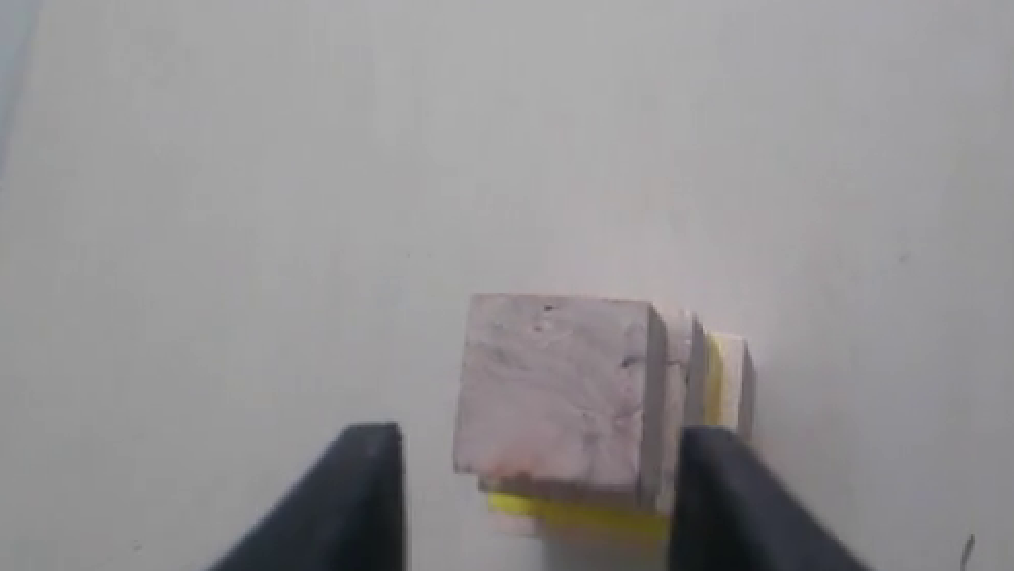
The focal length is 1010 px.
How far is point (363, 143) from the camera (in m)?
0.49
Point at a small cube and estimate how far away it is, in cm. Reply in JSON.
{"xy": [563, 378], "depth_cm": 20.9}
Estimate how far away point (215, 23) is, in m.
0.53
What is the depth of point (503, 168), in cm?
46.9
